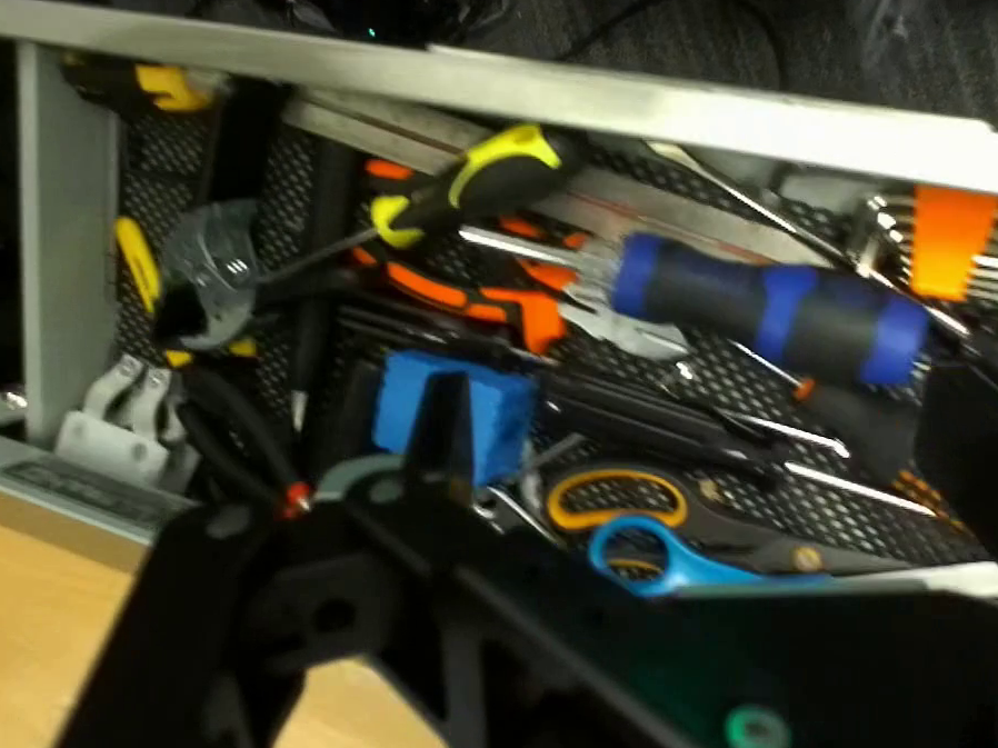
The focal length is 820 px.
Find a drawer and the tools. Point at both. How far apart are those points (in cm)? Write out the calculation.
Drawer: at (754, 125), depth ≈ 30.5 cm
Tools: at (787, 312), depth ≈ 30.8 cm
Gap across the image ≈ 7.1 cm
Depth gap = 30.8 − 30.5 = 0.3 cm
Straight-line distance = √(gap across the image² + depth gap²) = √(7.1² + 0.3²) = 7.1 cm
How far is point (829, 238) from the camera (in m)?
0.33
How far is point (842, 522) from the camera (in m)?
0.33
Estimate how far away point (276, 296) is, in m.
0.40
